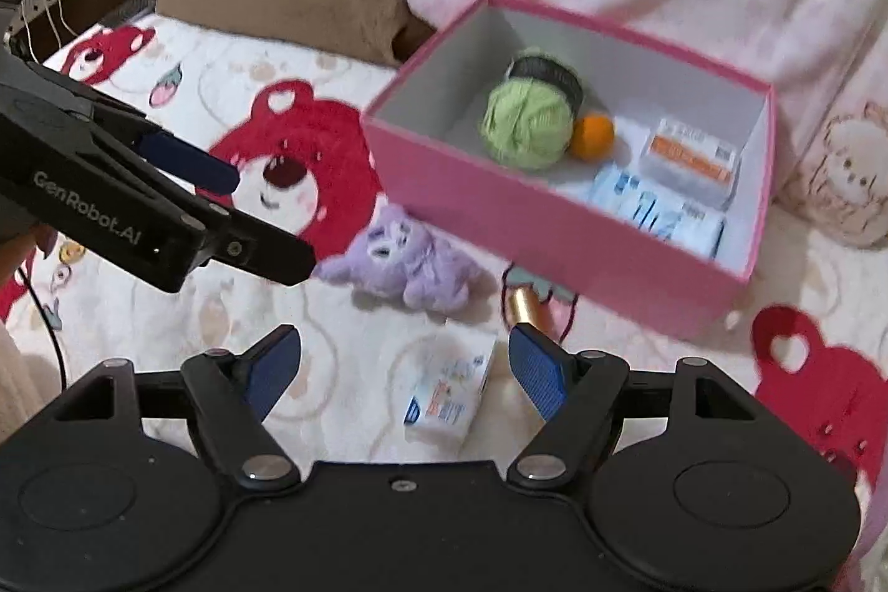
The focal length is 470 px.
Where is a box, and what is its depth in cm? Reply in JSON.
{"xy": [434, 163], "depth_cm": 31.2}
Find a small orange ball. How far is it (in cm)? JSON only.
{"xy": [593, 135], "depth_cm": 37.4}
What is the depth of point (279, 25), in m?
0.57
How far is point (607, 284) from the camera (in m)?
0.30
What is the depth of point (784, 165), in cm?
31.0
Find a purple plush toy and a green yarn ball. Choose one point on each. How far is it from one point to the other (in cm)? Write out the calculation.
Purple plush toy: pixel (396, 259), depth ≈ 34.1 cm
Green yarn ball: pixel (527, 123), depth ≈ 36.0 cm
Offset across the image ≈ 15.0 cm
Depth offset = 36.0 − 34.1 = 1.9 cm
Distance = √(offset across the image² + depth offset²) = √(15.0² + 1.9²) = 15.1 cm
